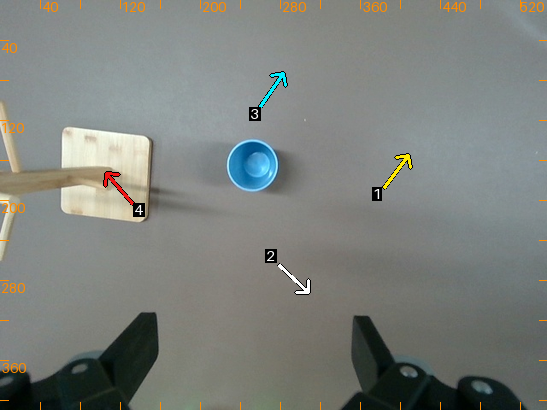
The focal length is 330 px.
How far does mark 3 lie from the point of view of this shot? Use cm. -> approximately 58.8cm
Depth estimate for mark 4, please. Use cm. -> approximately 59.0cm
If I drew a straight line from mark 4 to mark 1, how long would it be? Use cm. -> approximately 54.9cm
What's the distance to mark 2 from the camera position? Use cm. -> approximately 65.3cm
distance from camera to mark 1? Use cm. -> approximately 61.0cm
